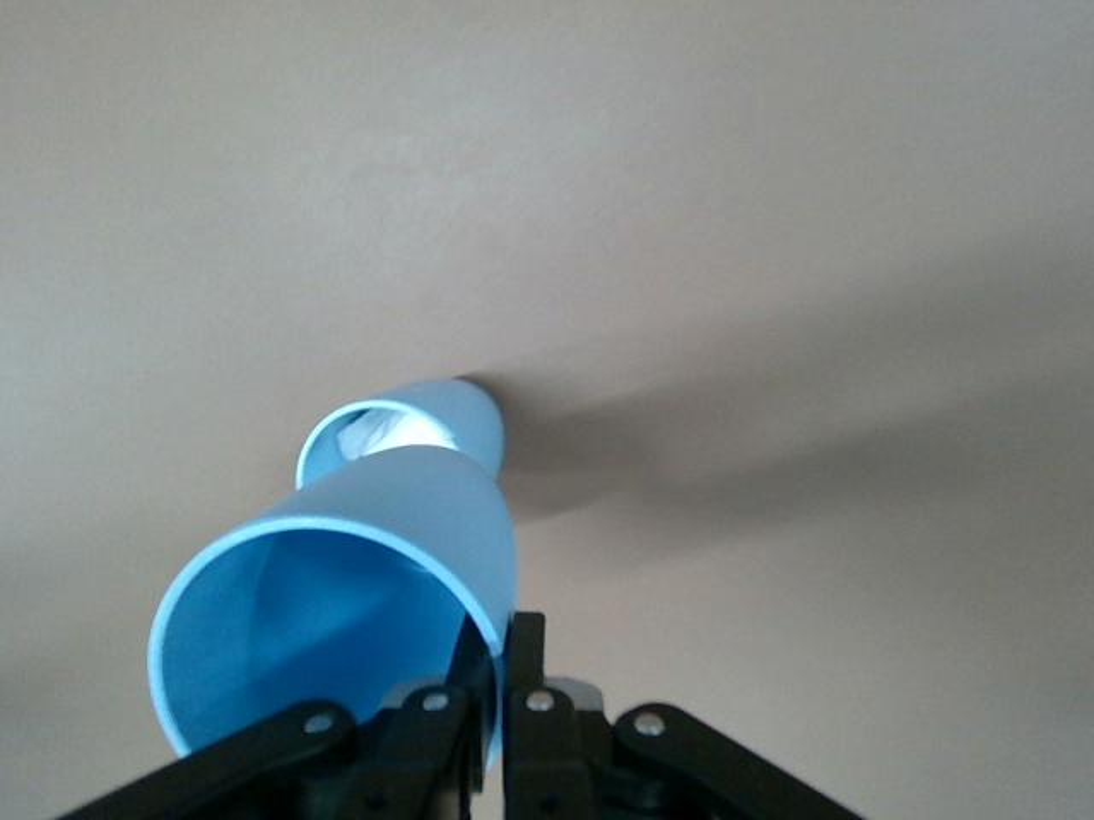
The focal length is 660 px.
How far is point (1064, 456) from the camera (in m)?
0.332
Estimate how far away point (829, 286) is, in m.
0.328
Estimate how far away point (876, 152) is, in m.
0.310
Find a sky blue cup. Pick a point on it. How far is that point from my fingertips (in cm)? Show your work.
Where the fingertips would meet: pixel (507, 653), depth ≈ 16.4 cm
Sky blue cup: pixel (339, 597), depth ≈ 20.7 cm
Forward = object depth - fingertip depth = 20.7 - 16.4 = 4.3 cm
Right of the fingertips ≈ -5.6 cm
Down from the fingertips ≈ -0.2 cm
Total distance = √(forward² + right² + down²) = √(4.3² + (-5.6)² + (-0.2)²) = 7.1 cm
